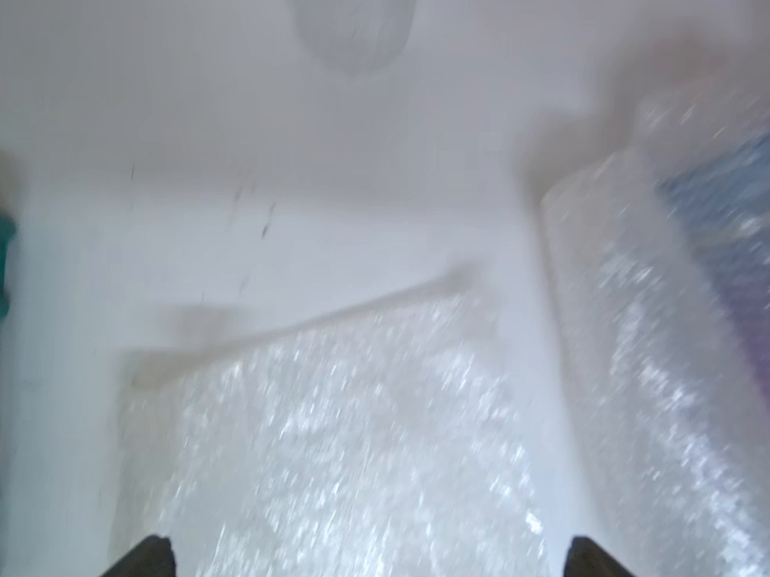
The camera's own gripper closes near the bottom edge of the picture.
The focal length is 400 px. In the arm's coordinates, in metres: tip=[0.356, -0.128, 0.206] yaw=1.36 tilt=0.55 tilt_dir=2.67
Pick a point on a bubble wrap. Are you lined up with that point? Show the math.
Bubble wrap: at (325, 465)
Going straight down, the gripper lands at: (326, 425)
Offset right in the picture ~ -0.001 m
Offset up in the picture ~ -0.027 m
Picture right, in the arm's axes = (cos(yaw), sin(yaw)) = (cos(1.36), sin(1.36)) = (0.209, 0.978)
Picture up, in the arm's axes = (-sin(yaw), cos(yaw)) = (-0.978, 0.209)
Move = offset right * picture right + offset up * picture up = -0.001 * (0.209, 0.978) + (-0.027) * (-0.978, 0.209) = (0.026, -0.007) m
New position = tip + move = (0.356, -0.128) + (0.026, -0.007) = (0.382, -0.135) m
Distance to move = sqrt(0.026**2 + (-0.007)**2) = 0.027 m
Lined up (within 0.02 m)? 0.027 >= 0.02, so no
